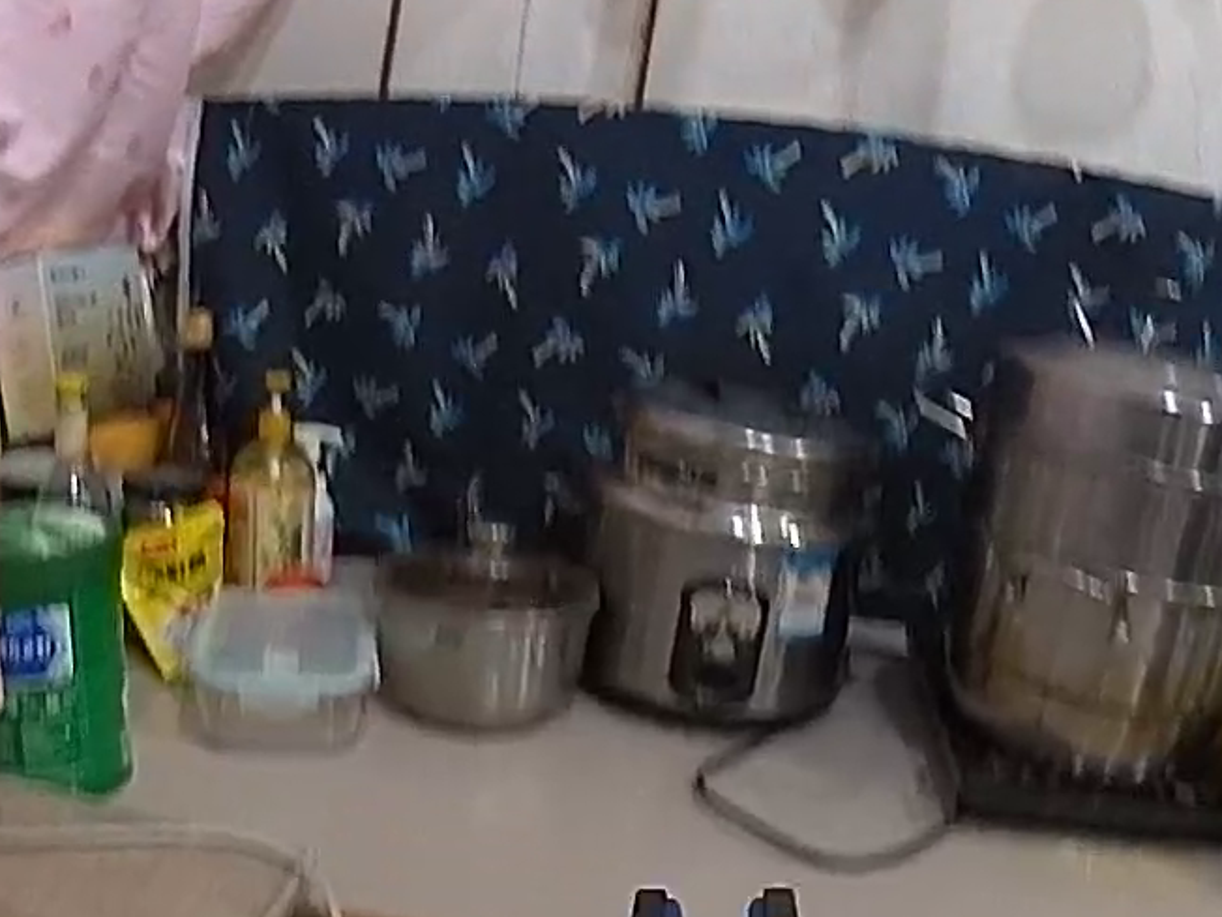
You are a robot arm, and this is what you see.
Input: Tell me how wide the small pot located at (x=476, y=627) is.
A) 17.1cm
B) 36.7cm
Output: A
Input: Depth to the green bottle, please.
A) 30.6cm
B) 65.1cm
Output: B
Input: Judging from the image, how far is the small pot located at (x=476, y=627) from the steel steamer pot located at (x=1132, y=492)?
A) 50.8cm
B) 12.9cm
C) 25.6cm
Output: A
